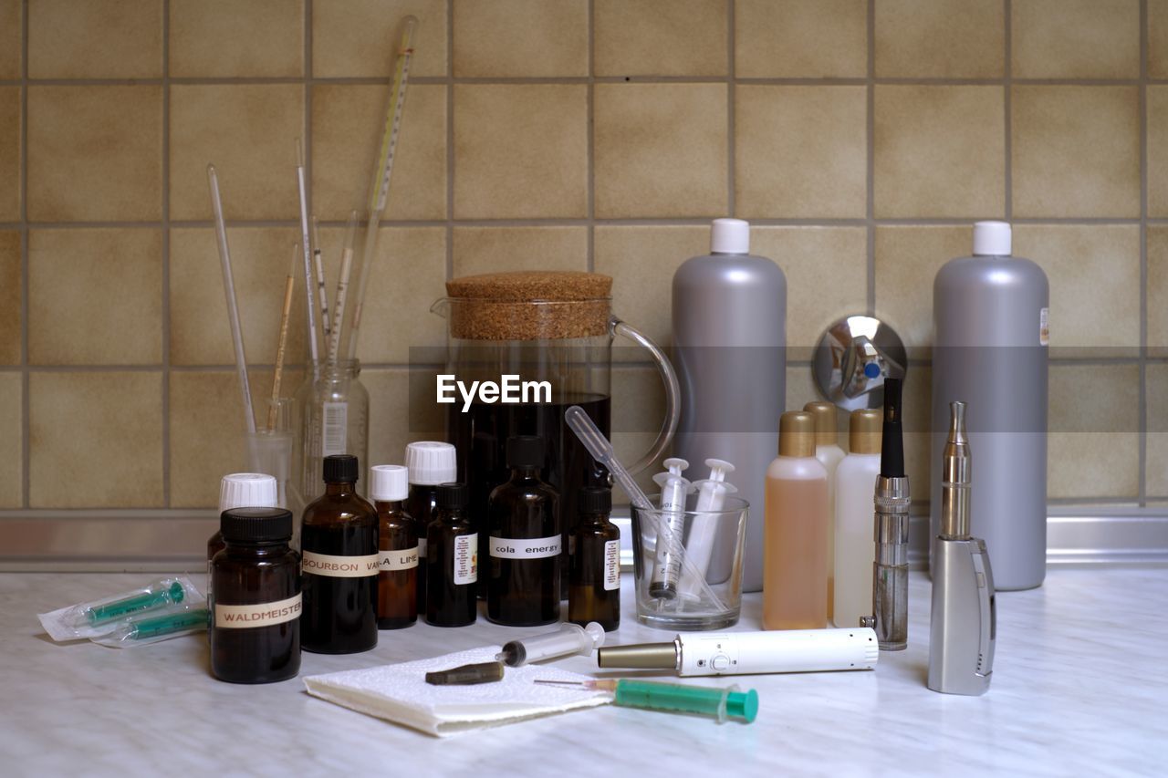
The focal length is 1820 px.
Prompt: Before I go further, how long is the plastic syringe at pixel column 675, row 696? (Unit: centimetres) A rough figure will do. Just the number.
Response: 12

Prompt: Before I go further, how long is the white folded paper towel at pixel column 453, row 700? (Unit: centimetres) A rough figure will do. Just the number.
Response: 16

Prompt: Before I go further, how long is the silver metal vape pen at pixel column 959, row 579? (Unit: centimetres) A rough figure will do. Just the number.
Response: 16

Prompt: Before I go further, how long is the gray plastic bottle at pixel column 733, row 373? (Unit: centimetres) A rough figure will do. Just the number.
Response: 25

Prompt: The silver metal vape pen at pixel column 959, row 579 width? (Unit: centimetres) A rough figure will do. Just the number.
Response: 3

Prompt: what depth is the gray plastic bottle at pixel column 733, row 373 at
(Unit: centimetres) A rough figure will do. Just the number.
Response: 121

Prompt: Do you know how wide the gray plastic bottle at pixel column 733, row 373 is? (Unit: centimetres) A rough figure will do. Just the number.
Response: 7

